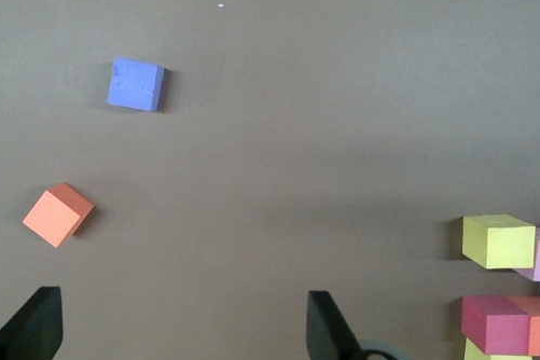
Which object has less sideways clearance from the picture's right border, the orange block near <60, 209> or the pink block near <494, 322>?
the pink block
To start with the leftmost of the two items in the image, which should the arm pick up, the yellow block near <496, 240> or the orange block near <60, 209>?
the orange block
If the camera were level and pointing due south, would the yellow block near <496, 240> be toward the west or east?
west
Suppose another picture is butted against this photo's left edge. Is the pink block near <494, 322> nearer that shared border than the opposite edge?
no
